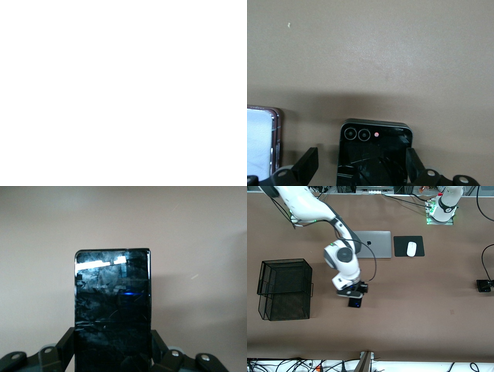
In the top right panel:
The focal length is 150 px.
how far left-right is the pale lilac-white phone near x=260, y=141 relative to the hand
A) 93 mm left B) 93 mm right
Answer: A
Identify whether the end effector should move up or down in the wrist image to point at the pale lilac-white phone near x=260, y=141.
A) up B) down
Answer: A
What depth does the camera see the pale lilac-white phone near x=260, y=141 at?
A) 72 mm B) 137 mm
Answer: B
